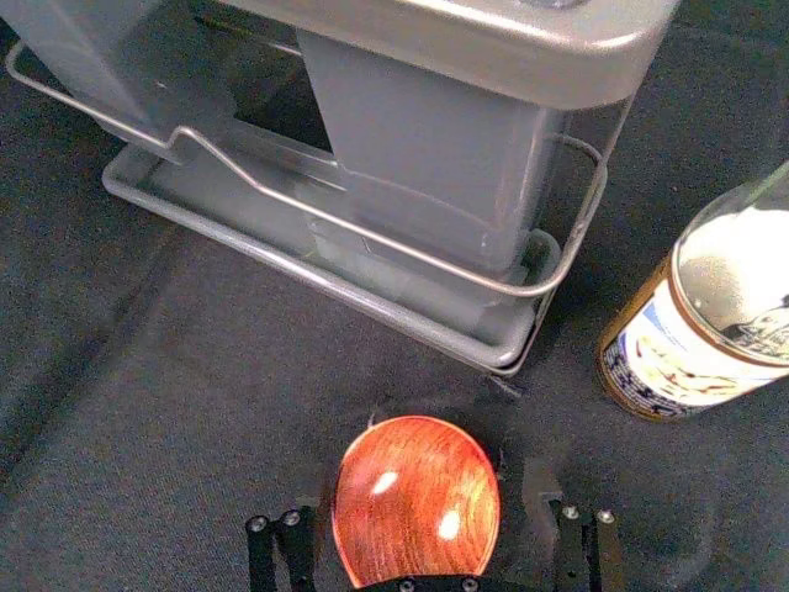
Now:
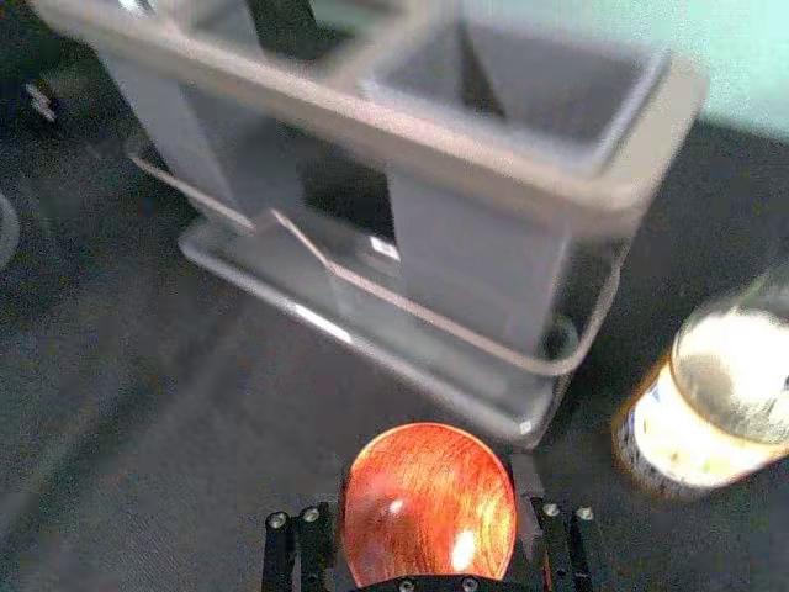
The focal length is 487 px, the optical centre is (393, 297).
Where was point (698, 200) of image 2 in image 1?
[692, 84]
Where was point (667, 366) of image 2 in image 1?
[665, 279]
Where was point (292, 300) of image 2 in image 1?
[236, 233]
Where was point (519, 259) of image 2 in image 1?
[481, 157]
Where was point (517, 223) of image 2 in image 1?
[473, 106]
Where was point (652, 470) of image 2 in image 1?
[645, 391]
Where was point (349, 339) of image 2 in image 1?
[304, 273]
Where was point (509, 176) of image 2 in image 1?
[451, 26]
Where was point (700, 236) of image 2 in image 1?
[695, 125]
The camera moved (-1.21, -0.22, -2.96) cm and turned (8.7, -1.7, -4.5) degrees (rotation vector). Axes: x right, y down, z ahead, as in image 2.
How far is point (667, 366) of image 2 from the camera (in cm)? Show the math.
Same point in image 1: (665, 279)
Lens distortion: small
With the camera's turn undone = (665, 279) rotated by (-8.7, 1.7, 4.5) degrees = (685, 376)
Disparity in x = 685 - 667 = 18 px
Pixels from centre = 685 - 393 = 292 px
Depth = (focal length * move right - pixels from centre * move ahead) / disparity = (487 * (-1.21) - 292 * (-2.96)) / 18 = (-589.27 - (-864.32)) / 18 = 275.05 / 18 = 15.3 cm
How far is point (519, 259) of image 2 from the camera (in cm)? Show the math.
Same point in image 1: (481, 157)
Lens distortion: small
With the camera's turn undone = (481, 157) rotated by (-8.7, 1.7, 4.5) degrees = (501, 241)
Disparity in x = 501 - 519 = -18 px
Pixels from centre = 501 - 393 = 108 px
Depth = (focal length * move right - pixels from centre * move ahead) / disparity = (487 * (-1.21) - 108 * (-2.96)) / (-18) = (-589.27 - (-319.68)) / (-18) = -269.59 / (-18) = 15.0 cm
